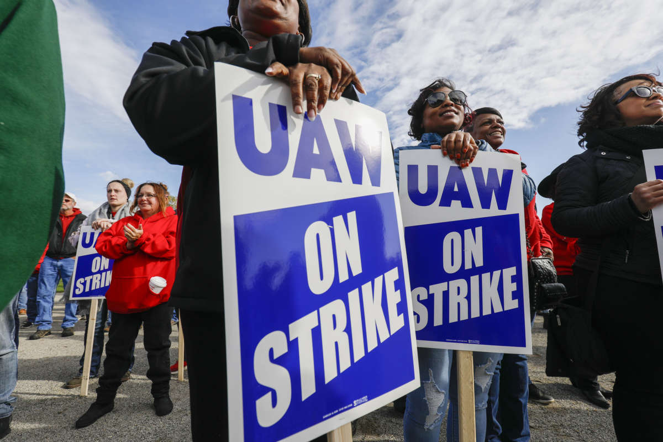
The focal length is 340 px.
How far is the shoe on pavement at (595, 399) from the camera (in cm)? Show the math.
Endpoints: (577, 387), (610, 404)
Physical span ≈ 33.0 cm
Apparent span = sqrt((610 - 577)^2 + (404 - 387)^2) = 37 px
Depth = focal length * physical span / apparent span = 340 * 33.0 / 37 = 303.2 cm
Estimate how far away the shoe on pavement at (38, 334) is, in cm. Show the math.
Endpoints: (29, 336), (50, 333)
Physical span ≈ 36.5 cm
Apparent span = sqrt((50 - 29)^2 + (336 - 333)^2) = 21 px
Depth = focal length * physical span / apparent span = 340 * 36.5 / 21 = 591.0 cm
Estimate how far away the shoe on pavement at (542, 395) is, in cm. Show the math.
Endpoints: (528, 383), (554, 401)
Physical span ≈ 28.3 cm
Apparent span = sqrt((554 - 528)^2 + (401 - 383)^2) = 32 px
Depth = focal length * physical span / apparent span = 340 * 28.3 / 32 = 300.7 cm
